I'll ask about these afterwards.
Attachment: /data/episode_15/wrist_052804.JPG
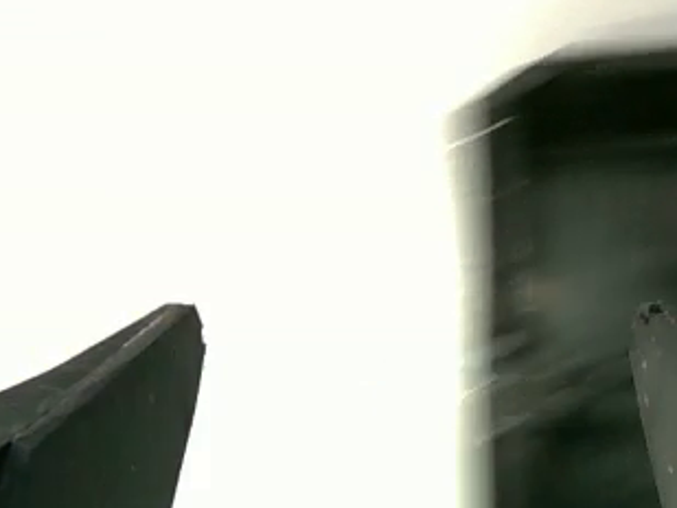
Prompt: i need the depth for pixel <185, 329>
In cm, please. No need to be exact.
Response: About 14 cm

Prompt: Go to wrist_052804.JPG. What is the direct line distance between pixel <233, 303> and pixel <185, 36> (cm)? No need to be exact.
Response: About 14 cm

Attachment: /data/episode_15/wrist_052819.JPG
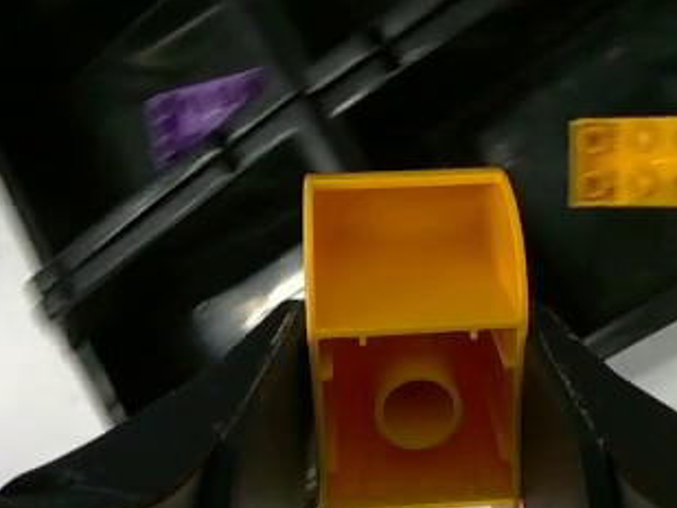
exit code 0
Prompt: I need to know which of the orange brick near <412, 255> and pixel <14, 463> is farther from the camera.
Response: Pixel <14, 463>

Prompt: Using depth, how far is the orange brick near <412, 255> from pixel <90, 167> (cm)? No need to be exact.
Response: About 31 cm

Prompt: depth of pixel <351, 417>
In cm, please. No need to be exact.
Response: About 15 cm

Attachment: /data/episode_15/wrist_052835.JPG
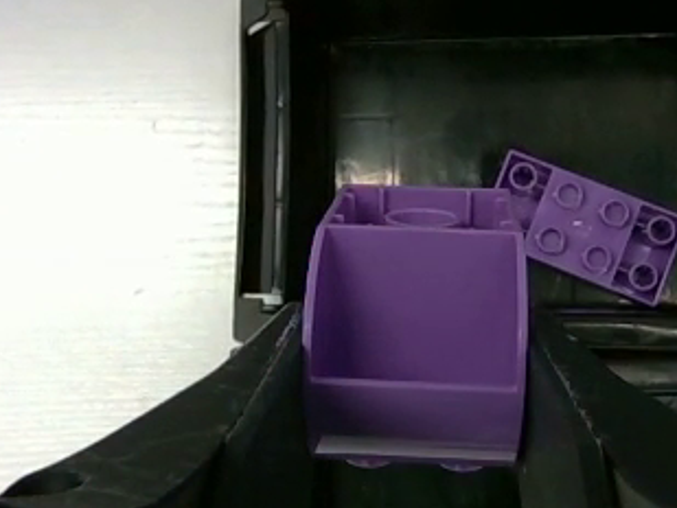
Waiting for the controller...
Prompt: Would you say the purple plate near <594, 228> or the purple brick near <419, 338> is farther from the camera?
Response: The purple plate

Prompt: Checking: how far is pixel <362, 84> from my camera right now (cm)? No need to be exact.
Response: About 31 cm

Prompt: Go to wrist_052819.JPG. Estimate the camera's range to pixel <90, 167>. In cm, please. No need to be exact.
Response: About 43 cm

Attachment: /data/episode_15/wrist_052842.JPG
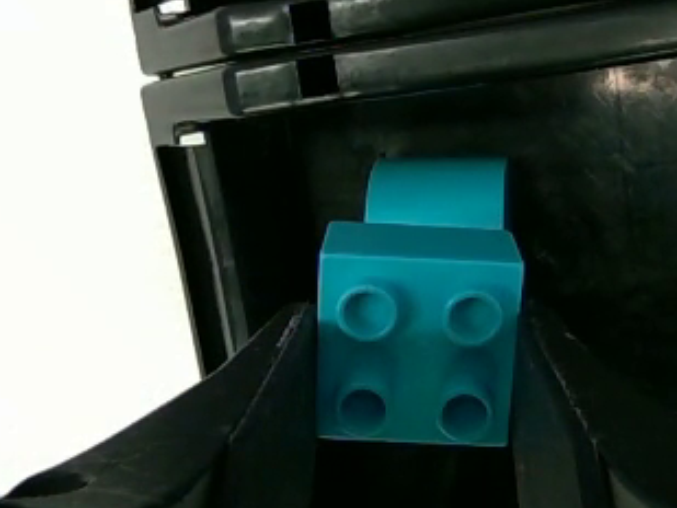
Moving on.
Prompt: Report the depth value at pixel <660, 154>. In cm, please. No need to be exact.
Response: About 21 cm

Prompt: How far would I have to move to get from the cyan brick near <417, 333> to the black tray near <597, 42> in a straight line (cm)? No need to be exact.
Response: About 6 cm

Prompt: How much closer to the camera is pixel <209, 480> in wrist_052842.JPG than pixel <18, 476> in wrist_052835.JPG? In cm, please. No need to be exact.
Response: 25 cm

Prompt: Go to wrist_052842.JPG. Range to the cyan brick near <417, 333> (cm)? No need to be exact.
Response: About 14 cm

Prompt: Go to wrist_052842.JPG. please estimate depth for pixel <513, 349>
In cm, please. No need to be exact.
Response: About 14 cm

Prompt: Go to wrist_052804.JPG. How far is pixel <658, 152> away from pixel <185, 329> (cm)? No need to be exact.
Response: About 28 cm

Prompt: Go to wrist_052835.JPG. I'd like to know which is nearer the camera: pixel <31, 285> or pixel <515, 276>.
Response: Pixel <515, 276>

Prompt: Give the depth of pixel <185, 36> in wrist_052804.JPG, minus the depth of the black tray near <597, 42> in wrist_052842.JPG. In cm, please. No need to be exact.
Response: 30 cm

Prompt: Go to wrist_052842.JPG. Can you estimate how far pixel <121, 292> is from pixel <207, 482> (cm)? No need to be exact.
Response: About 19 cm

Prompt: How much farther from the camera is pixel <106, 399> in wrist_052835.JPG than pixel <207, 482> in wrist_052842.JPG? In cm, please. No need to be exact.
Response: 24 cm

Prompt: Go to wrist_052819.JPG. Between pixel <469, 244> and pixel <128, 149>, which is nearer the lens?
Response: Pixel <469, 244>

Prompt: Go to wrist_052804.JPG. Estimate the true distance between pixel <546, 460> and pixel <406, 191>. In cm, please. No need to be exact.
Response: About 13 cm

